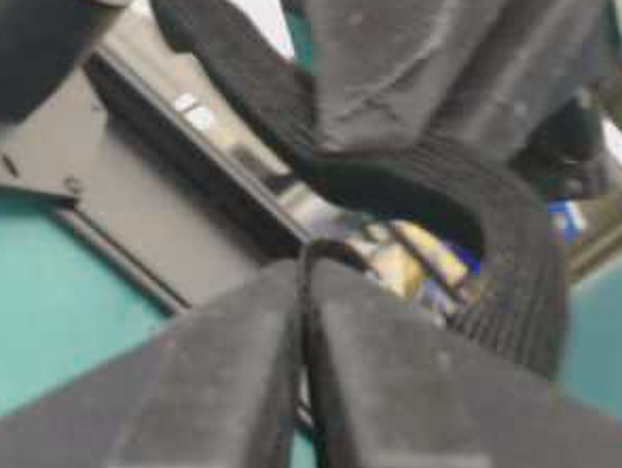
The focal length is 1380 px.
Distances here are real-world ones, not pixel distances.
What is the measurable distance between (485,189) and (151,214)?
1.916 feet

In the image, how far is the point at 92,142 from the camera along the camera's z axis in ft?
2.17

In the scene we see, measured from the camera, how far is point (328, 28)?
152 mm

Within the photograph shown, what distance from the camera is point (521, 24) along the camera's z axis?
180 millimetres

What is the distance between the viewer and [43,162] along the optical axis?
1.998ft

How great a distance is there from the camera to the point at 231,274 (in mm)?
756

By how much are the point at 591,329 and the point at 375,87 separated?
674 mm

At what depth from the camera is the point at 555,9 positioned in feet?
0.60

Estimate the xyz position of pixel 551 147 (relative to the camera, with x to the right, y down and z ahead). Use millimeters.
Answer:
(43, -15, 245)

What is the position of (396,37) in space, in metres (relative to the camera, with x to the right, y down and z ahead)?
(0.009, -0.021, 0.148)

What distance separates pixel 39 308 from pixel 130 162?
7.46 inches

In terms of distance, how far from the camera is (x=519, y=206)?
0.14 meters

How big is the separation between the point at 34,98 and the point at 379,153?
1.540ft

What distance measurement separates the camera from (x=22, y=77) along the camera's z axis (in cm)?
58.1

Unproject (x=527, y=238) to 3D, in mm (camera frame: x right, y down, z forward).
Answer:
(22, 0, 140)

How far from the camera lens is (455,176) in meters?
0.15
